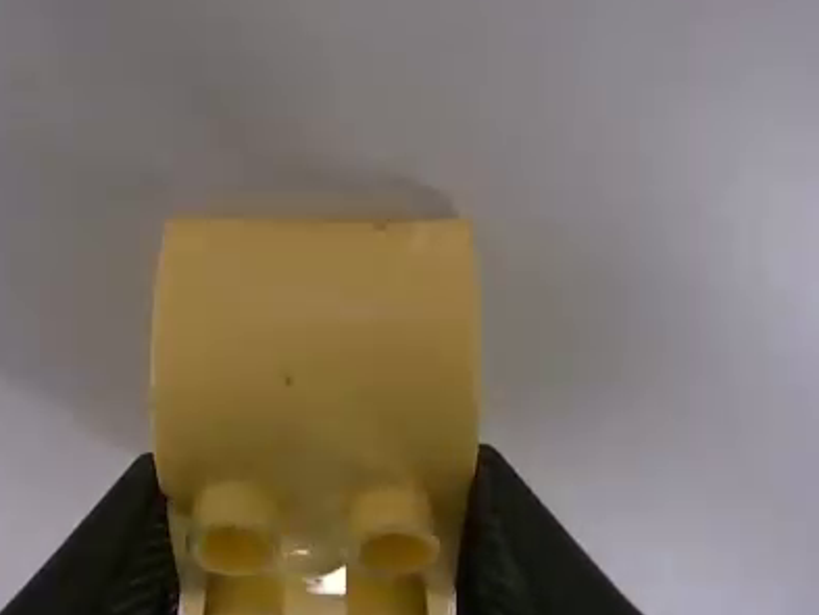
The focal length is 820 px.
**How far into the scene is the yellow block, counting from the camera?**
Approximately 7.6 centimeters.

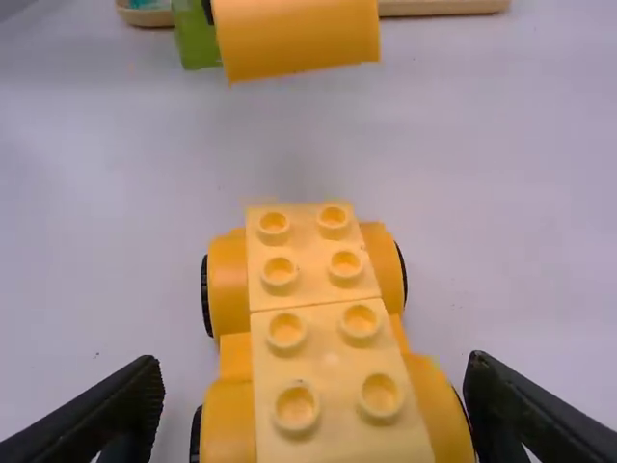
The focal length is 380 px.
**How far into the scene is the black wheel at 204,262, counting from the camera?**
Approximately 11.5 centimeters.

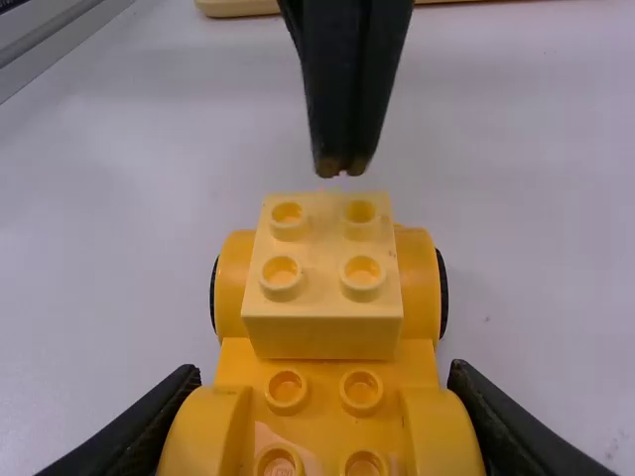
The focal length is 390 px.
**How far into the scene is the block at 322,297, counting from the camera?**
Approximately 7.6 centimeters.

